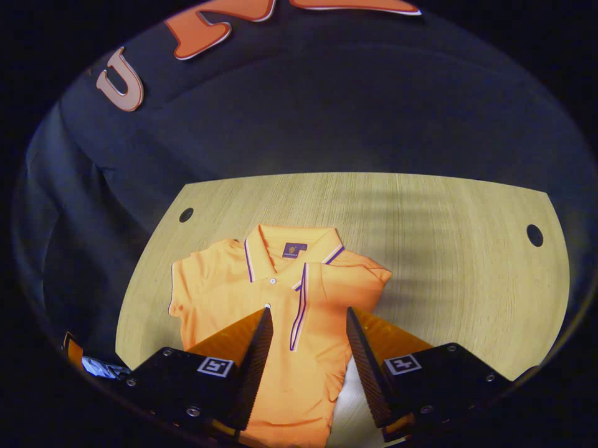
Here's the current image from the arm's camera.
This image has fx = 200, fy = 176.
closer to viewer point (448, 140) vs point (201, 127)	point (448, 140)
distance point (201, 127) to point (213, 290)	37cm
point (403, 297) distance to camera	22cm
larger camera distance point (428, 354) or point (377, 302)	point (377, 302)
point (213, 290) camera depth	32cm
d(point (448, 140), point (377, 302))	30cm
